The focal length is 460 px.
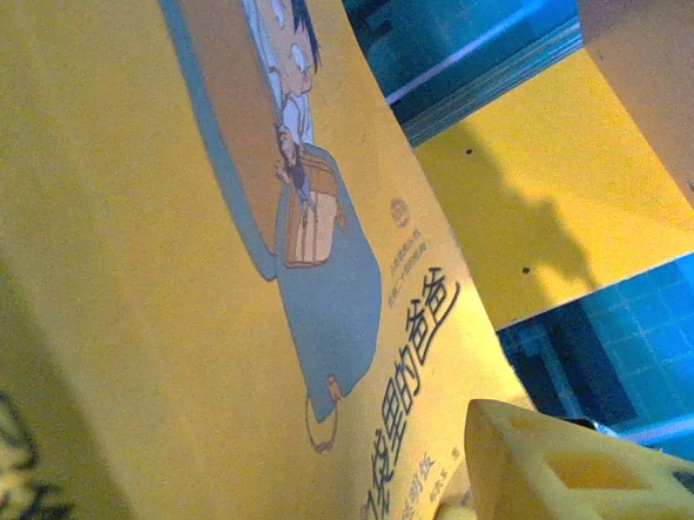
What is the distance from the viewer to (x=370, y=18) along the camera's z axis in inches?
21.74

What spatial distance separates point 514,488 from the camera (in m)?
0.067

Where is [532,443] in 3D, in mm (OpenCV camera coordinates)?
(29, 28, 70)

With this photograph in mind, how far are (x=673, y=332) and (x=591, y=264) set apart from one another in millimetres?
230

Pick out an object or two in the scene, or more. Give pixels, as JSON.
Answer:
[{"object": "cartoon cover", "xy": [211, 268]}]

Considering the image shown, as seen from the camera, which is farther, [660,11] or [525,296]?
[525,296]

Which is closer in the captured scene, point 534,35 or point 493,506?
point 493,506

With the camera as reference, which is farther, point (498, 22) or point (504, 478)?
point (498, 22)

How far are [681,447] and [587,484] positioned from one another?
53.5cm

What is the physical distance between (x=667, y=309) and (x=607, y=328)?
0.065 m

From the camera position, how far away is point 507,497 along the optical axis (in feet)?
0.230

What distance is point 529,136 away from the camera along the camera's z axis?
40.3 cm

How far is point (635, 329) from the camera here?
1.704 ft

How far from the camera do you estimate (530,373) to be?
0.570 metres

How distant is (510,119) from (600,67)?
0.081 meters

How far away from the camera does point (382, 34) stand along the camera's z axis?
0.577m

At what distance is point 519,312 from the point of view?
15.11 inches

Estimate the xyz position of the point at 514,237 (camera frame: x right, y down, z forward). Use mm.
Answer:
(146, -19, 395)
